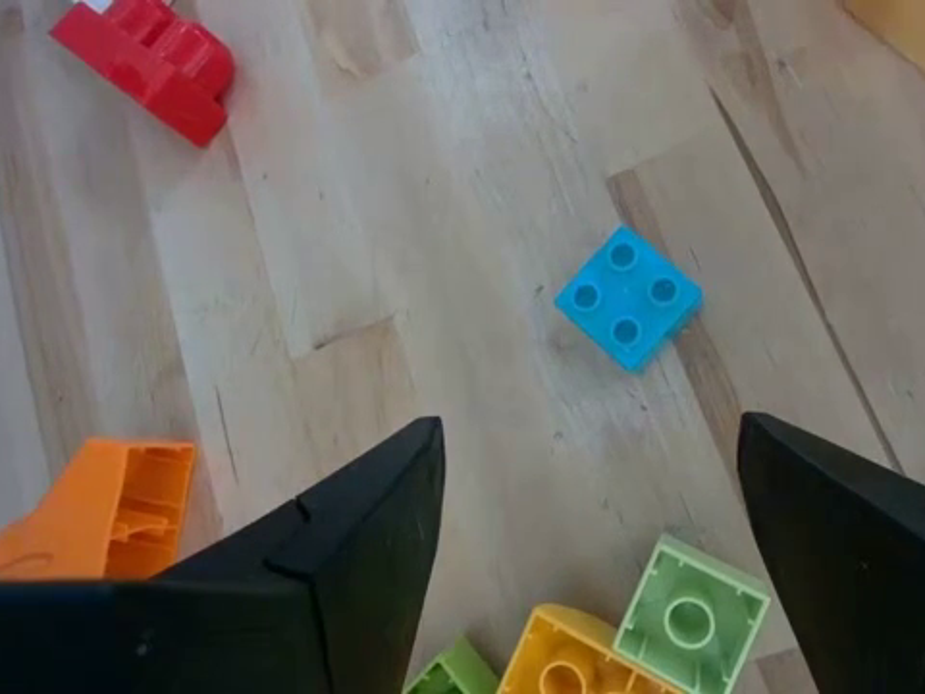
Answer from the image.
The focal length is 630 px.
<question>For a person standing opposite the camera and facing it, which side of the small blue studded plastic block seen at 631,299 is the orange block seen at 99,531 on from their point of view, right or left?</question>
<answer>right</answer>
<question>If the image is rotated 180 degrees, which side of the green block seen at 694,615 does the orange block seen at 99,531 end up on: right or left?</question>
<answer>right</answer>
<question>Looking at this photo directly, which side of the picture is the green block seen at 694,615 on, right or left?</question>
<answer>right</answer>
